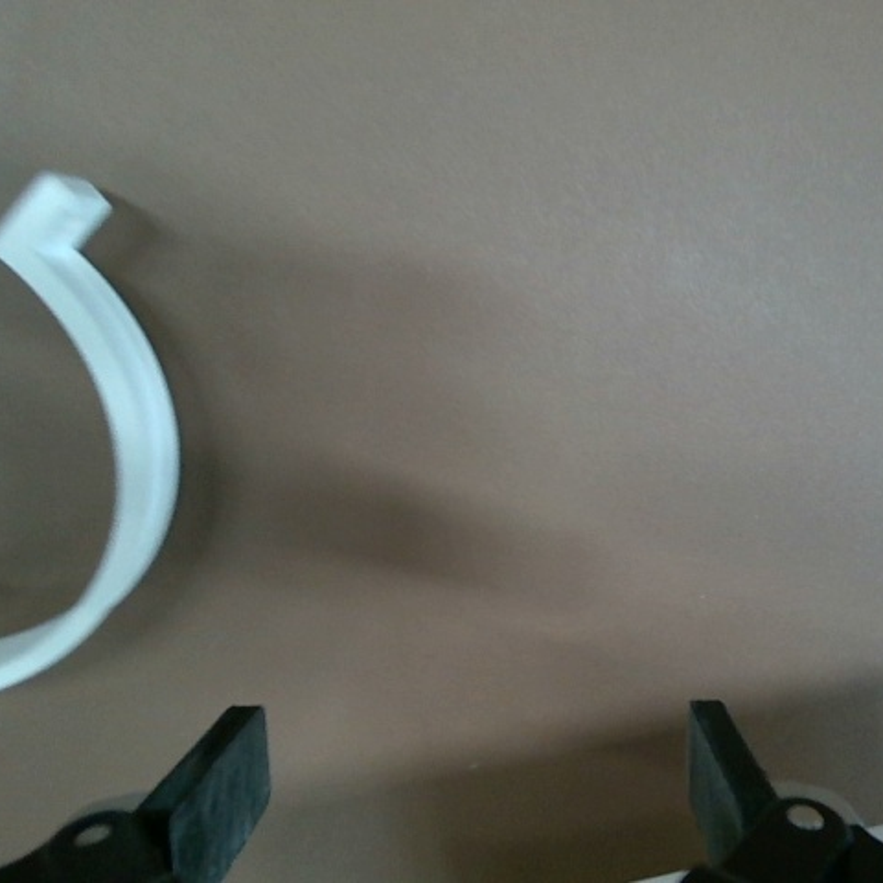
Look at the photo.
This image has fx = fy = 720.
pre-approach fingertip alignment for the white curved strip seen at <131, 460>:
left: 4.1 inches and up: 2.2 inches
the white curved strip seen at <131, 460> camera distance:
8.1 inches
